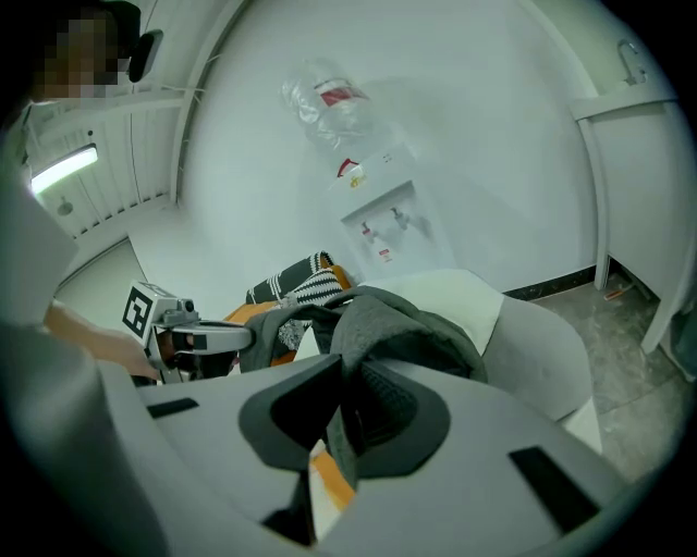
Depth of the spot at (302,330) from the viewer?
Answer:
The camera's distance to the spot at (302,330) comes out to 68.5 cm.
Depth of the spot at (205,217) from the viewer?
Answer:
The camera's distance to the spot at (205,217) comes out to 172.8 cm.
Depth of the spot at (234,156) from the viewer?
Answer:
The camera's distance to the spot at (234,156) comes out to 100.3 cm.
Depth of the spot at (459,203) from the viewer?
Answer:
The camera's distance to the spot at (459,203) comes out to 57.3 cm.
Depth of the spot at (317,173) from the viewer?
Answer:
The camera's distance to the spot at (317,173) comes out to 79.9 cm.
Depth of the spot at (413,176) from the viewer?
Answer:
The camera's distance to the spot at (413,176) comes out to 36.1 cm.
